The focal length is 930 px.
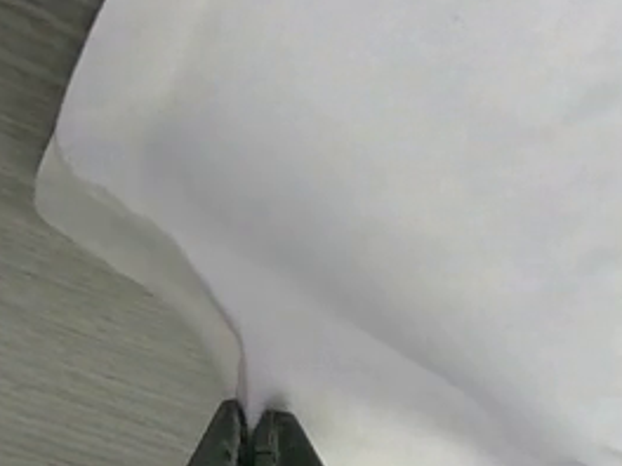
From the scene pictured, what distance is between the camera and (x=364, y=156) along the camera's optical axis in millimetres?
258

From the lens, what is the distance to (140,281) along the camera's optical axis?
0.813ft

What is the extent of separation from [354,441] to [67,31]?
0.480 feet

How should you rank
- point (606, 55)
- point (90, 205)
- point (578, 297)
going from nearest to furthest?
point (90, 205) → point (606, 55) → point (578, 297)

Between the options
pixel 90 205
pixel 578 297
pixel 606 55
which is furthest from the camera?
pixel 578 297

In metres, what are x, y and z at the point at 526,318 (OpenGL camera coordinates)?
(0.068, -0.027, -0.293)

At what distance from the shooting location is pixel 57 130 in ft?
0.753

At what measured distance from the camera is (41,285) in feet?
0.786

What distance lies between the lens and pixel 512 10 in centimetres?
25.9

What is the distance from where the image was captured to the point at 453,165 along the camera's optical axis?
0.268 metres

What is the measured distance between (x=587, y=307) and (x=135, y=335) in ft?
0.474

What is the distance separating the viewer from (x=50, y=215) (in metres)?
0.235

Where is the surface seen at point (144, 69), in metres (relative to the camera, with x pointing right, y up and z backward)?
(-0.041, 0.040, -0.232)

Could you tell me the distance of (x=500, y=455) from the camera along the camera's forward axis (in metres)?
0.304

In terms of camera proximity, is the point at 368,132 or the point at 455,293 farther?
the point at 455,293

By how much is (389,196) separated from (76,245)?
88 mm

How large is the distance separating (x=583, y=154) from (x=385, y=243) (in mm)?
66

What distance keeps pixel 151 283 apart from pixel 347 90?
0.073 m

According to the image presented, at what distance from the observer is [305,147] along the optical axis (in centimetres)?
25.1

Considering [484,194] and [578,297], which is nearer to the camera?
[484,194]

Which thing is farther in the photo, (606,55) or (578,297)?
(578,297)

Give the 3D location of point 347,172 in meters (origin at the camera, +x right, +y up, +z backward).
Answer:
(0.010, 0.016, -0.258)

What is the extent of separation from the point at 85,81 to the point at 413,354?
0.416 ft
